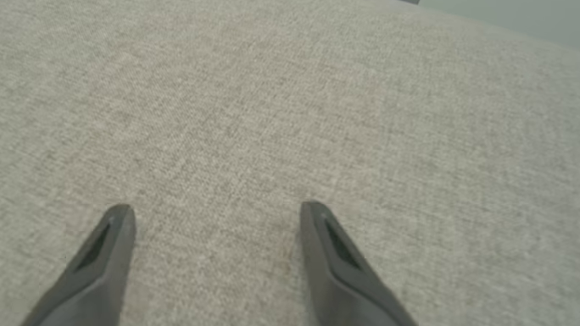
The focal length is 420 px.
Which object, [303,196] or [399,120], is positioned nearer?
[303,196]

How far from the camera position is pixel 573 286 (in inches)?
4.66

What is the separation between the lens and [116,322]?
0.079 meters

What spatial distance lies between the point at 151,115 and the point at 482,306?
10.3cm

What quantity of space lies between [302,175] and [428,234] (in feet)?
0.119

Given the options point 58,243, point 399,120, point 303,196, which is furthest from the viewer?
point 399,120

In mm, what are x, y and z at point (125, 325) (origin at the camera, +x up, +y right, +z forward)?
(-34, -34, 82)

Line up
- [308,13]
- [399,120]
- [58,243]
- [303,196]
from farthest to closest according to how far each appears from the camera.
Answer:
1. [308,13]
2. [399,120]
3. [303,196]
4. [58,243]

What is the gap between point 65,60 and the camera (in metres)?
0.141

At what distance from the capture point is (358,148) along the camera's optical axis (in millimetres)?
139

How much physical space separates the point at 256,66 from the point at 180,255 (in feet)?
0.293

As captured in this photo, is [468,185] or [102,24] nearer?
[468,185]

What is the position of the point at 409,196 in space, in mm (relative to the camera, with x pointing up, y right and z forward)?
(-10, 33, 128)

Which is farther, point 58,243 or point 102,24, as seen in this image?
point 102,24

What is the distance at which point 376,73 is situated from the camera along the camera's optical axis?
0.178 m

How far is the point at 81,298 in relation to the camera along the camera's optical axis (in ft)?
0.232

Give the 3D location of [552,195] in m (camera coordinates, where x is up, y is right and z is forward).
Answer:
(-0.010, 0.078, 0.144)

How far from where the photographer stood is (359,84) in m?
0.168

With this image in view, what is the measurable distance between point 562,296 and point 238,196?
0.084 meters

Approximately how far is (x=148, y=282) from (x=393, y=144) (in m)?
0.090

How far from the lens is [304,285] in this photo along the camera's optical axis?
9.9 cm

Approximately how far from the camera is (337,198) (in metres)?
0.121
